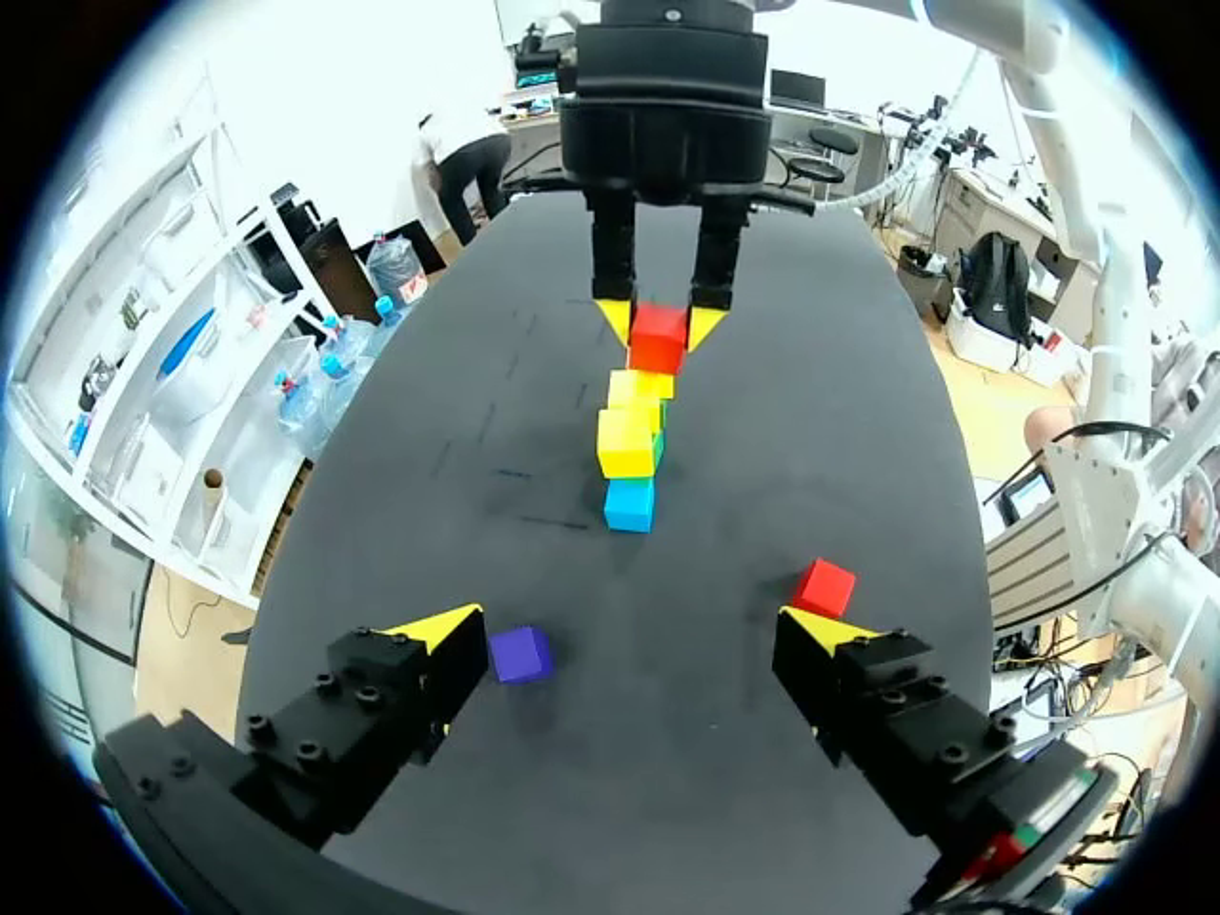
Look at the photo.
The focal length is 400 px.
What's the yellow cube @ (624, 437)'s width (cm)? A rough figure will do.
3
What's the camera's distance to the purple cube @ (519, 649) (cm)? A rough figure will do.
22
